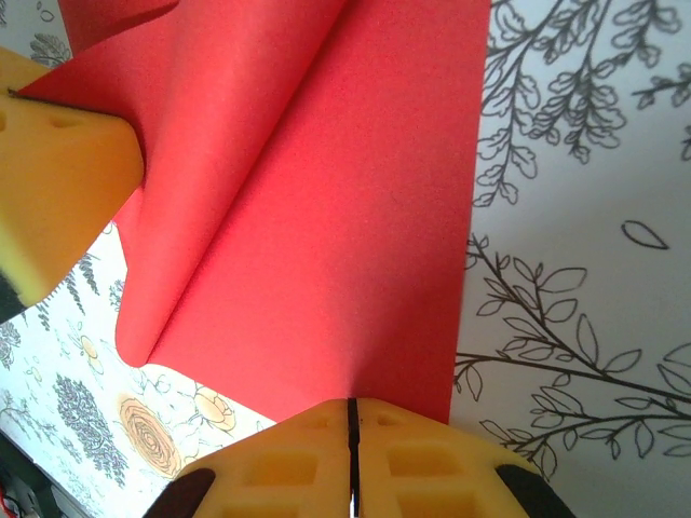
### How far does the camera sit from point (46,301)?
0.173 metres

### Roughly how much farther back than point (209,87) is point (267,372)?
0.037 metres

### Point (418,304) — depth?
0.074 metres

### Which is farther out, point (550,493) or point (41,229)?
point (41,229)

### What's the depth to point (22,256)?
0.075 metres

